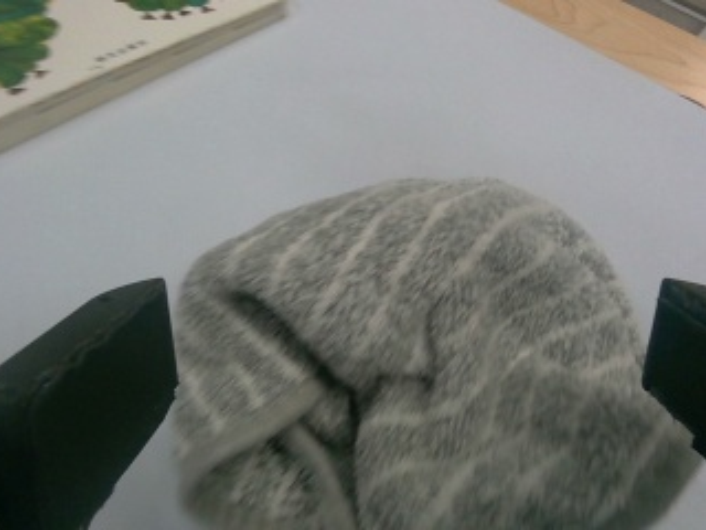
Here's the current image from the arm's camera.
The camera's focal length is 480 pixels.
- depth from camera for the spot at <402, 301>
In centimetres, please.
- 12.4cm.
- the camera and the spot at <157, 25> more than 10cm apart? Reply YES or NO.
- YES.
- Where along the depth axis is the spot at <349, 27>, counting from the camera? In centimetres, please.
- 27.3cm.
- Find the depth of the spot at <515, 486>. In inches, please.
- 3.9in.
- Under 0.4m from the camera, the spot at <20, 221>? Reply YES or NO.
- YES.
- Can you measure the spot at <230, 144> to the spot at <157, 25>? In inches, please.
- 4.0in.
